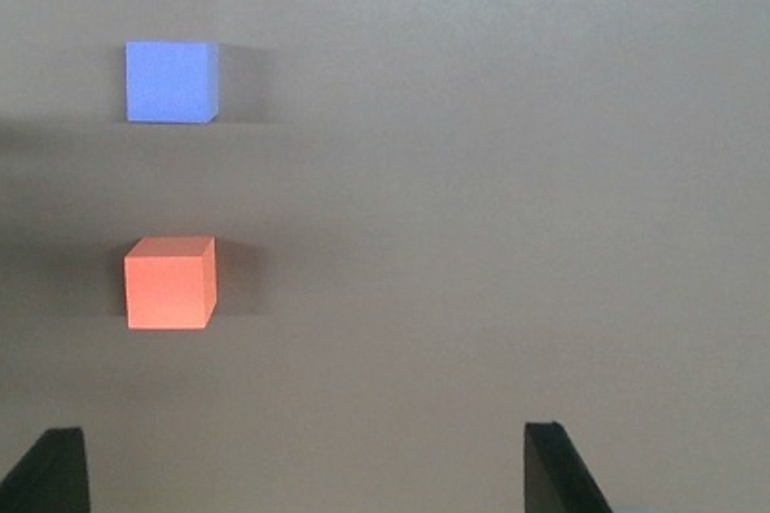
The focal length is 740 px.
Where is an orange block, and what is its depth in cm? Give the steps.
Pixel: (169, 270)
Edge pixels: (170, 238), (170, 328)
Size in pixels = 328 − 238 = 90 px
Physical size ≈ 7.4 cm
Depth = focal length × physical size ÷ size in pixels = 740 × 7.4 ÷ 90 = 60.8 cm
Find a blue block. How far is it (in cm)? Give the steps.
Pixel: (169, 77)
Edge pixels: (127, 83), (217, 83)
Size in pixels = 217 − 127 = 90 px
Physical size ≈ 6.6 cm
Depth = focal length × physical size ÷ size in pixels = 740 × 6.6 ÷ 90 = 54.3 cm
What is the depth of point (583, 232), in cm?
65.0
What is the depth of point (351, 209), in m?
0.642
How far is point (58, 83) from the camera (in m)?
0.614
